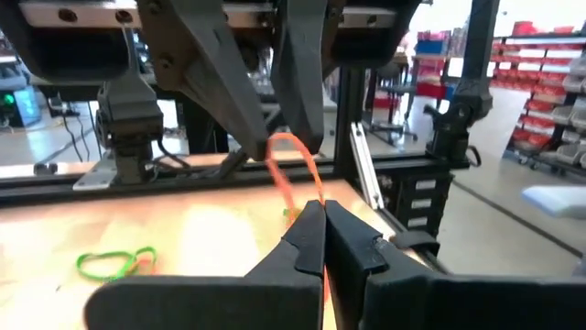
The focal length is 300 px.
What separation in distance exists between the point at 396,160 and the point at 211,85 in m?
0.545

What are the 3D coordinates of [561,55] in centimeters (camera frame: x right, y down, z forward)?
(249.2, -105.0, 274.8)

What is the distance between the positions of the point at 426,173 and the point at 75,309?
571 millimetres

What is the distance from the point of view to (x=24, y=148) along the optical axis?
3.075m

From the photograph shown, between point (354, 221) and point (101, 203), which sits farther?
point (101, 203)

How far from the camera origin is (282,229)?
399mm

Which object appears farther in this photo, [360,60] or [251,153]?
[360,60]

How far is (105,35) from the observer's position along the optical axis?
138 millimetres

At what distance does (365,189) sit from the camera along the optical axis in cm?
47.8

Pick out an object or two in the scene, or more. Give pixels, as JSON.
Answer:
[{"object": "orange rubber band", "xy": [295, 165]}]

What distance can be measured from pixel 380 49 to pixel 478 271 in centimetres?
164.2

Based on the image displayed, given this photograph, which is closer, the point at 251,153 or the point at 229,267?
the point at 251,153

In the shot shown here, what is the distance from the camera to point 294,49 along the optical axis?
112 millimetres

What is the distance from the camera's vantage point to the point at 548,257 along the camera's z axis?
158.0 cm

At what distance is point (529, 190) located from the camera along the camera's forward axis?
63.6 centimetres

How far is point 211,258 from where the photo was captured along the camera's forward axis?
34.0 cm

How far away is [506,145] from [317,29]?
372.7 cm

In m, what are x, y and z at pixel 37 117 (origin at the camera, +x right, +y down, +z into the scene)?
(-3.417, -0.661, 3.878)
